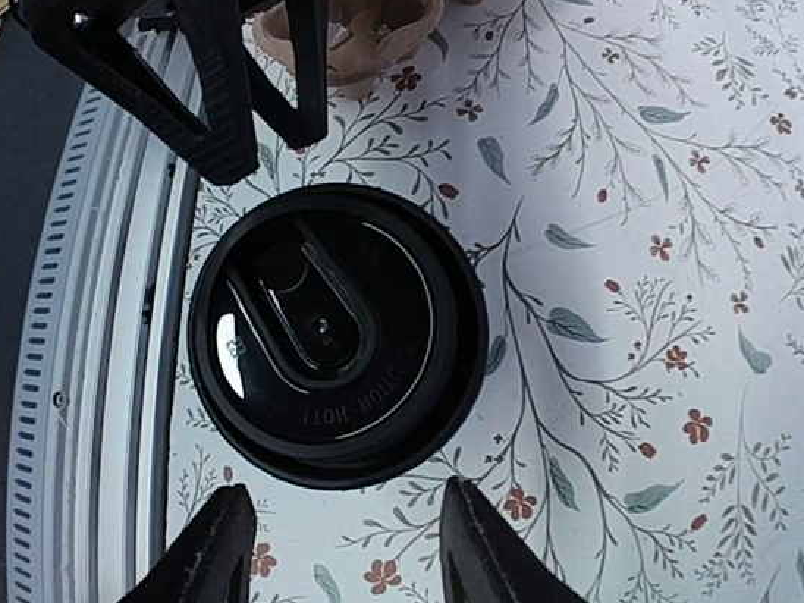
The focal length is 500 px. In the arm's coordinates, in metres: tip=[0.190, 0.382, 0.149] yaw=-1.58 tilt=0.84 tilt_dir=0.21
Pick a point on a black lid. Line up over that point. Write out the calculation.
Black lid: pixel (339, 319)
Spot straight below the gripper: (369, 491)
Error right in the image ≈ -0.005 m
Error up in the image ≈ 0.046 m
Image right, in the arm's axes = (cos(yaw), sin(yaw)) = (cos(-1.58), sin(-1.58)) = (-0.009, -1.000)
Image up, in the arm's axes = (-sin(yaw), cos(yaw)) = (1.000, -0.009)
Move = error right × image right + error up × image up = -0.005 × (-0.009, -1.000) + 0.046 × (1.000, -0.009) = (0.046, 0.005) m
Target = tip + move = (0.190, 0.382) + (0.046, 0.005) = (0.236, 0.387) m
Distance to move = √(0.046² + 0.005²) = 0.046 m
Lined up before moving (within 0.02 m)? 0.046 ≥ 0.02, so no
